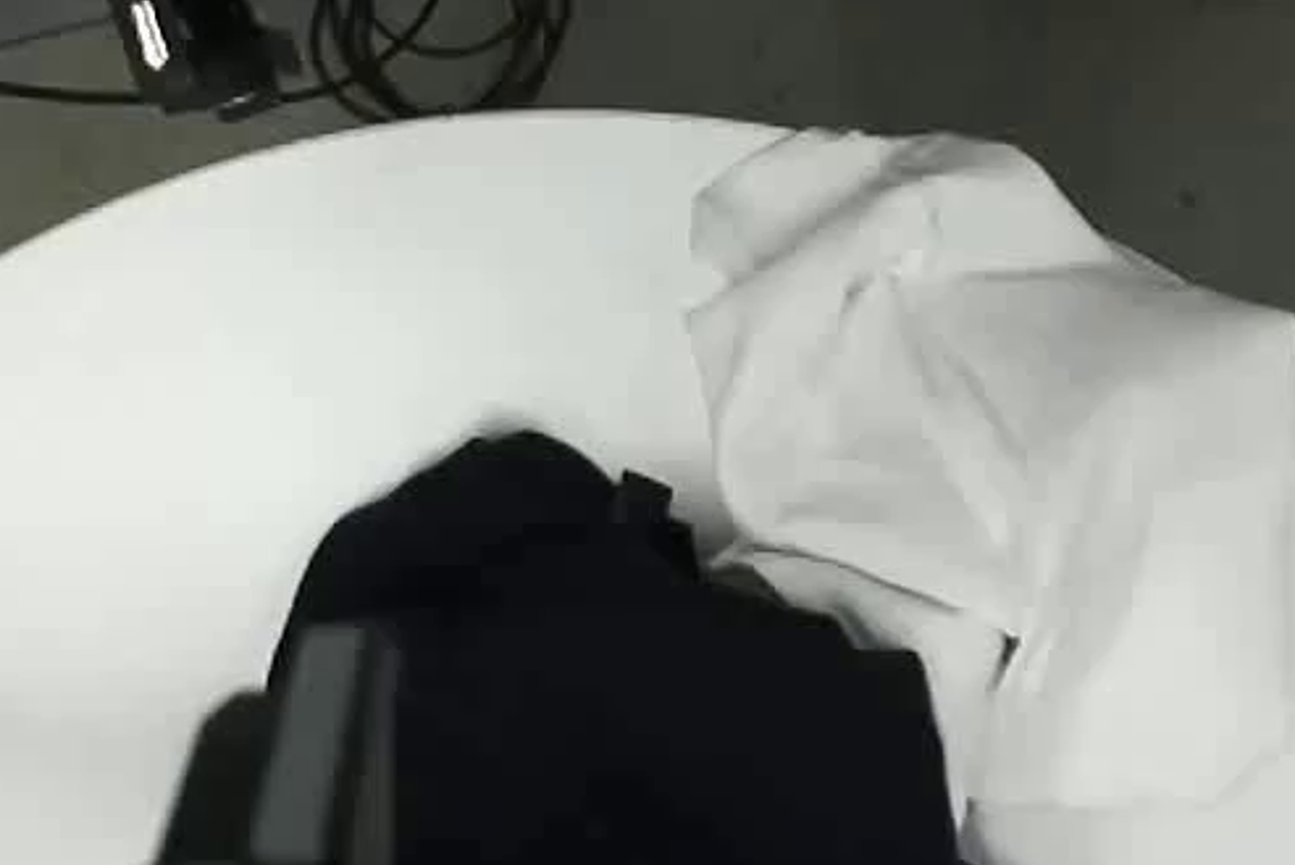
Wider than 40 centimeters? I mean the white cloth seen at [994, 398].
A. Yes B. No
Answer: B
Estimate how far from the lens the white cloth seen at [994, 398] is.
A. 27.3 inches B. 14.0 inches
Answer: A
